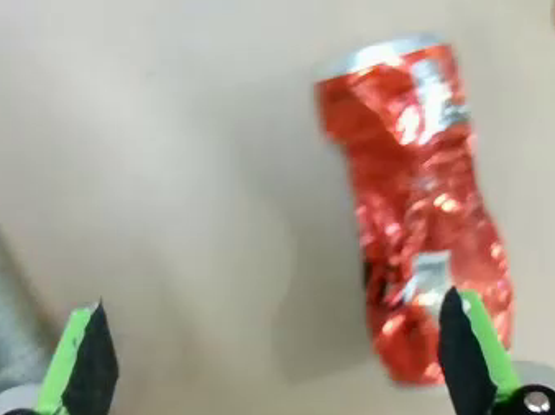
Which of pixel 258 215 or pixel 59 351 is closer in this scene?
pixel 59 351

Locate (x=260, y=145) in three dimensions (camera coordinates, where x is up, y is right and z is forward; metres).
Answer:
(0.024, -0.007, 0.231)

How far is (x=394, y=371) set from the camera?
0.697 ft

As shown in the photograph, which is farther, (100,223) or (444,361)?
(100,223)

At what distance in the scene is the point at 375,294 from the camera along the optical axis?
8.63 inches

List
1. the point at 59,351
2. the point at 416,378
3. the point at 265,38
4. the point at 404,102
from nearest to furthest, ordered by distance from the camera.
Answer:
the point at 59,351 → the point at 404,102 → the point at 416,378 → the point at 265,38

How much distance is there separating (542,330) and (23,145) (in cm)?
23.9

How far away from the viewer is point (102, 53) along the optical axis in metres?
0.220

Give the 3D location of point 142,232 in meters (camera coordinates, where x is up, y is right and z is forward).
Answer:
(-0.010, -0.053, 0.230)

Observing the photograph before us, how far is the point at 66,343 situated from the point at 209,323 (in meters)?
0.120

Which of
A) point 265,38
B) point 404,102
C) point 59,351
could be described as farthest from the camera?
point 265,38

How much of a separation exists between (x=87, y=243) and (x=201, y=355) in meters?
0.064

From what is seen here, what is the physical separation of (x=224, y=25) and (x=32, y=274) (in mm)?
125

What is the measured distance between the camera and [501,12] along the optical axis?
23.6 centimetres

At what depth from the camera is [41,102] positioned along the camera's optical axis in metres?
0.220

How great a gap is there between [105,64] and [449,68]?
0.128 metres

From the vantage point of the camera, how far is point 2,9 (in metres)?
0.214

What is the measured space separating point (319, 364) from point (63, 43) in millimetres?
166

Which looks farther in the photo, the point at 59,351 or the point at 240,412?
the point at 240,412

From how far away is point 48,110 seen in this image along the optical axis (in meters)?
0.221

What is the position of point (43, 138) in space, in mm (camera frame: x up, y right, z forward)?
(26, -91, 222)

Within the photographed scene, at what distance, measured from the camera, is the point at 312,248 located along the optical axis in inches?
9.39

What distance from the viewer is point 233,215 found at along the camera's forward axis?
234 mm
